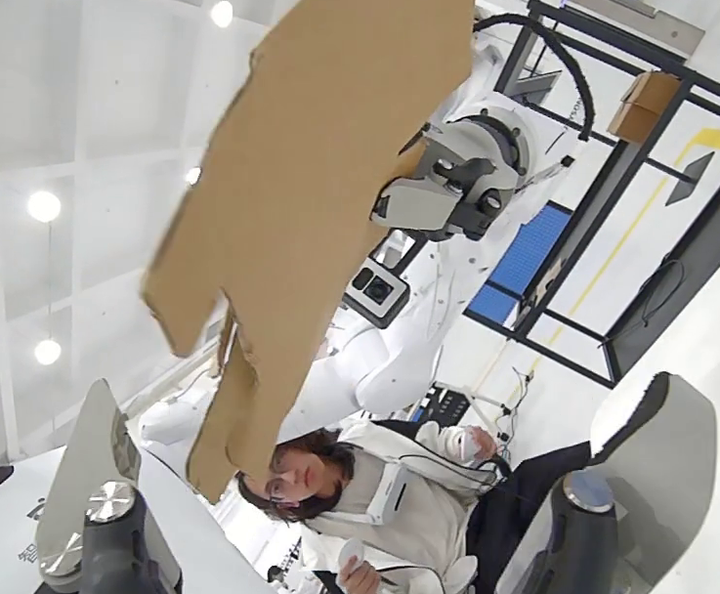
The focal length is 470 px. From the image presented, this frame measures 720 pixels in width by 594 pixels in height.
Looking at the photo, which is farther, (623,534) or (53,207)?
(53,207)

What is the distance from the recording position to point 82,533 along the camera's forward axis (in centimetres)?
8.2

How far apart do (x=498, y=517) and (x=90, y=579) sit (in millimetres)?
1025

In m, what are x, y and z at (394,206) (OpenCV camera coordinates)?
(0.012, -0.039, 0.217)

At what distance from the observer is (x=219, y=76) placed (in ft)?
13.53

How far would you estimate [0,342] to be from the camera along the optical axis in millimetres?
3373

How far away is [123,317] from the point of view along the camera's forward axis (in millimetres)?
4306

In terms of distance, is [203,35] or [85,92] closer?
[85,92]

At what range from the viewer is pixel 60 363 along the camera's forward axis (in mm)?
3917

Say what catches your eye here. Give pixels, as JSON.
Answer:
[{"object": "carton", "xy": [328, 164]}]

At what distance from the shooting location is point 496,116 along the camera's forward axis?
328 mm

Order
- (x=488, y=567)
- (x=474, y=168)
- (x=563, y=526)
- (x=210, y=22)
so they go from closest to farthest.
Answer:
1. (x=563, y=526)
2. (x=474, y=168)
3. (x=488, y=567)
4. (x=210, y=22)

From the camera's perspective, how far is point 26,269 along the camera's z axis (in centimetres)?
343.2

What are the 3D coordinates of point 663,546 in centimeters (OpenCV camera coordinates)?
(5.3, 4.4, 7.5)

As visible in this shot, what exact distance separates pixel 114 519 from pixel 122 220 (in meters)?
4.38

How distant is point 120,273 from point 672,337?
4.36 metres

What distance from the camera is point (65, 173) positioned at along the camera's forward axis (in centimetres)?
340.5

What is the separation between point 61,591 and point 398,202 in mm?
184
